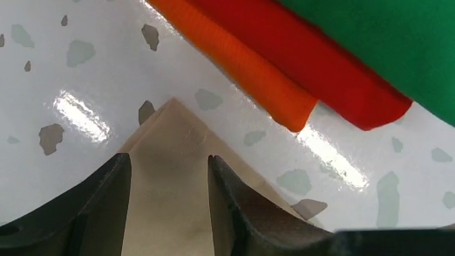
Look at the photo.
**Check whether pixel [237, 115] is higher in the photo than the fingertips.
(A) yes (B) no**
A

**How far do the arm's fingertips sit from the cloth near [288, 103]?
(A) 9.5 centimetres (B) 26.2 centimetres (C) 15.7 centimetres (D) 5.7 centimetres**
D

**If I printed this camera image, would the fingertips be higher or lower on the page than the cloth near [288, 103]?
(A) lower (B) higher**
A

